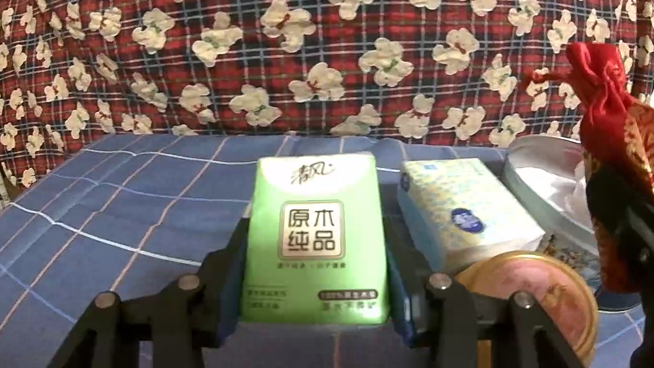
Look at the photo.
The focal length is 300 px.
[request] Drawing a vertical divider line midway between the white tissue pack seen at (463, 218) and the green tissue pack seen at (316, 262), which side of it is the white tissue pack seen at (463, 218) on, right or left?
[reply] Right
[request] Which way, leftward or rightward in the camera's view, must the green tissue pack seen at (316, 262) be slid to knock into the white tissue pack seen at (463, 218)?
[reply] Rightward
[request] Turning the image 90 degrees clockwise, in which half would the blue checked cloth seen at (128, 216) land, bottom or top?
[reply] Top
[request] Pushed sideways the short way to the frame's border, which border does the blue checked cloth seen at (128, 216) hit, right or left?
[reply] Left
